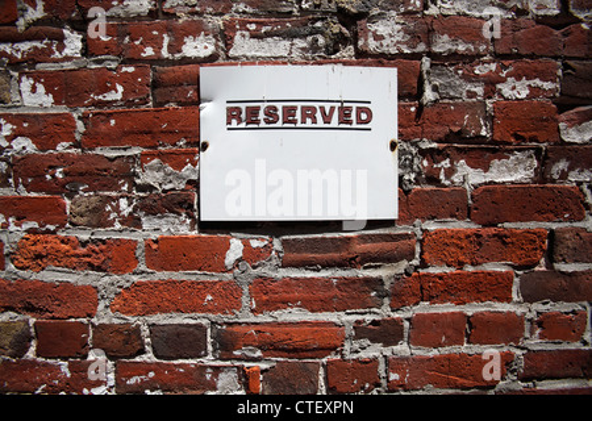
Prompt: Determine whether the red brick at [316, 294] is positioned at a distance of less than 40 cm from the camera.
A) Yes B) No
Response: B

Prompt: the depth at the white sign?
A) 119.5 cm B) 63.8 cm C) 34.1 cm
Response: B

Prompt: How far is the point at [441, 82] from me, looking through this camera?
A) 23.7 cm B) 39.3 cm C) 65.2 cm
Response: C

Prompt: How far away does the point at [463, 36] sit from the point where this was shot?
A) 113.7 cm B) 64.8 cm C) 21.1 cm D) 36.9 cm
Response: B

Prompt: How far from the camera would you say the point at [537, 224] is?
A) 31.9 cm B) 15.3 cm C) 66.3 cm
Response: C

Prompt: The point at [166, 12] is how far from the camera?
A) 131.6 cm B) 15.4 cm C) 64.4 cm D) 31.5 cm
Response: C

